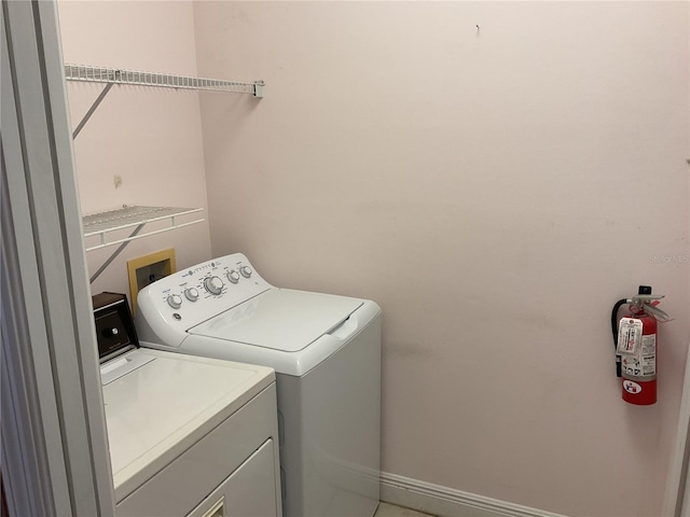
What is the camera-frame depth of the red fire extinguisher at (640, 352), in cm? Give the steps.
Opposite edges: (640, 285), (640, 405)
Actual span across the line of sight ≈ 36.6 cm
Span in the image = 405 − 285 = 120 px
Focal length ≈ 550 px
Distance = focal length × actual span / span in the image = 550 × 36.6 / 120 = 167.8 cm
